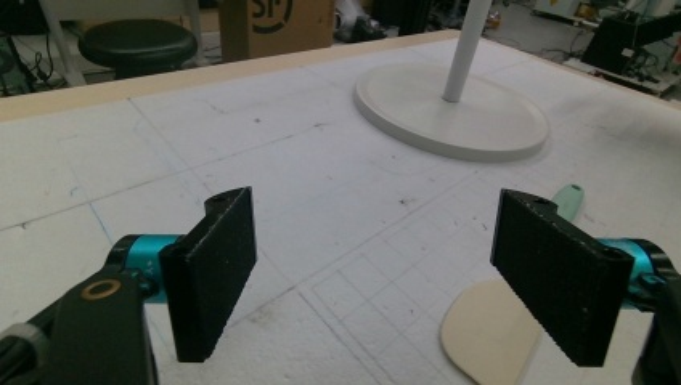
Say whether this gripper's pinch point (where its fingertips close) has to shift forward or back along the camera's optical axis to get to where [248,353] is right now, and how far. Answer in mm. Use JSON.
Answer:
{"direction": "forward", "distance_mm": 43}

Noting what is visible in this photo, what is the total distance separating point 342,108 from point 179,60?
0.852 meters

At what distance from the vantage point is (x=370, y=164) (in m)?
0.286

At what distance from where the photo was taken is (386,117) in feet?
1.074

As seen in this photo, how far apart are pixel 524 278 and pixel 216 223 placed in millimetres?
79

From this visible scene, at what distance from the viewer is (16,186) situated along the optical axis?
21.7cm

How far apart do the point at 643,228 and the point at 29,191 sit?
0.429 meters

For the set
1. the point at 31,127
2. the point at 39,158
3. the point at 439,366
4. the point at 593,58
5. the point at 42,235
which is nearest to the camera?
the point at 439,366

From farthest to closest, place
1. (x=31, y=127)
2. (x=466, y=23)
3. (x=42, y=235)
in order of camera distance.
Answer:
(x=466, y=23)
(x=31, y=127)
(x=42, y=235)

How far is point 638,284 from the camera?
0.234ft

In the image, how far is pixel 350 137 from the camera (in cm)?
31.6

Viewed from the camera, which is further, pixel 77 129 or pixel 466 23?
pixel 466 23

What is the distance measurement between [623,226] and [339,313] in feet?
0.771

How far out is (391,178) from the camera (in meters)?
0.274

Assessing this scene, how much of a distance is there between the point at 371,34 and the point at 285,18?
85.3 cm

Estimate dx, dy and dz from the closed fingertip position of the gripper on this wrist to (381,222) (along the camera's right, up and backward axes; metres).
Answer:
(0.018, -0.012, -0.120)

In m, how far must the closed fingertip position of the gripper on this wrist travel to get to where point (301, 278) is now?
0.093

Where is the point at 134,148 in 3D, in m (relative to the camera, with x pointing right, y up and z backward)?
(-0.157, 0.034, -0.263)

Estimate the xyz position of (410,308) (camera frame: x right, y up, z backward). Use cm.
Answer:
(3.7, -6.2, -18.5)

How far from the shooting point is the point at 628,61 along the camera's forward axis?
2.552 metres

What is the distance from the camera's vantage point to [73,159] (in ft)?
0.802

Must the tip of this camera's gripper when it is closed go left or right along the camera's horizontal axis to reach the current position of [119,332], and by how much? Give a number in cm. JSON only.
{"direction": "left", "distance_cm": 4.2}

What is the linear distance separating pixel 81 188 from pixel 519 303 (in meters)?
0.278

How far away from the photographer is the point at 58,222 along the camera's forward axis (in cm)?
20.0

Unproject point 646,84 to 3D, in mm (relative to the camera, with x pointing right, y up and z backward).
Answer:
(2269, 807, -2569)

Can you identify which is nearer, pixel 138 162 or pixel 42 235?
pixel 42 235

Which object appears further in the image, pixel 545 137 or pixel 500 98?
pixel 500 98
